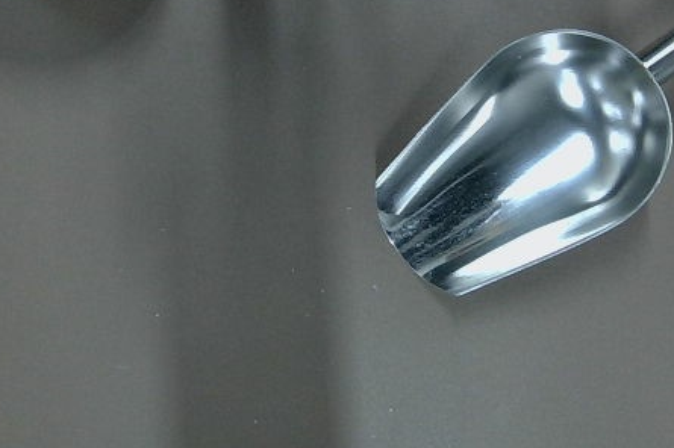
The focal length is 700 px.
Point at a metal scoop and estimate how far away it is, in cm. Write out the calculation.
Location: (547, 150)
Edge pixels: (545, 32), (668, 155)
Apparent size = sqrt((668 - 545)^2 + (155 - 32)^2) = 174 px
Real size ≈ 7.9 cm
Distance = focal length * real size / apparent size = 700 * 7.9 / 174 = 31.8 cm
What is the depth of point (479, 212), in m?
0.344
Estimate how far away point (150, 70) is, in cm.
37.2
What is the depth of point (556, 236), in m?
0.332
